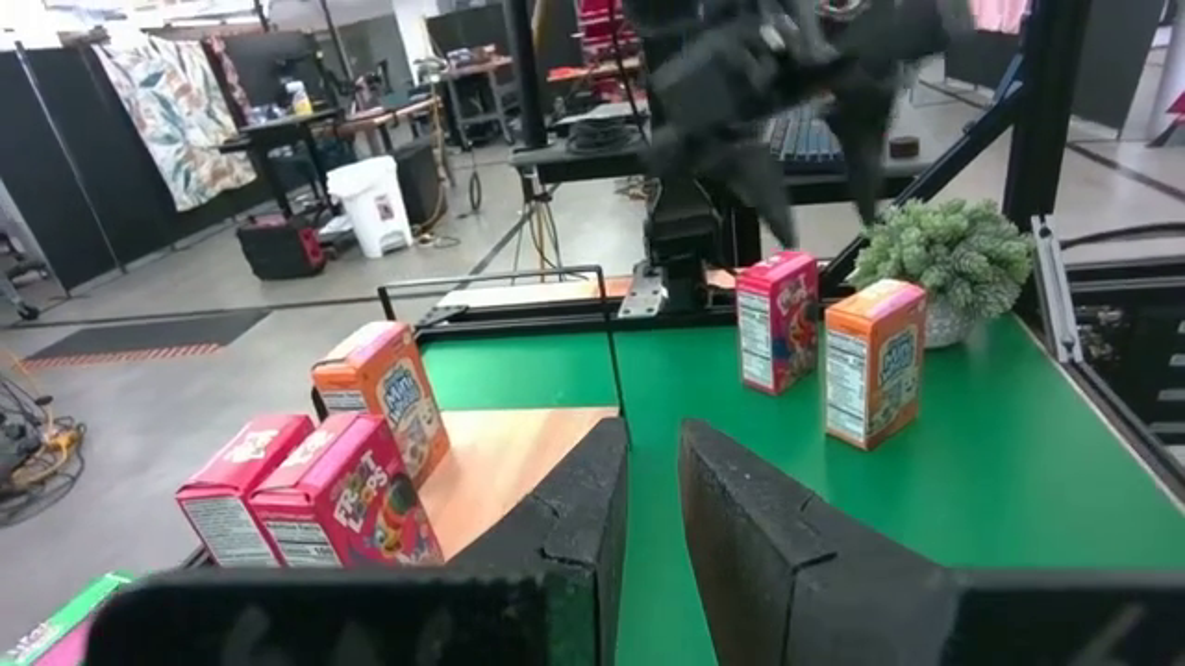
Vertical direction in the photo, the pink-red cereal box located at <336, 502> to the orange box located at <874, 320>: up.
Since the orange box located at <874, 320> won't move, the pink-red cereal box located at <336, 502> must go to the right in the image to meet it.
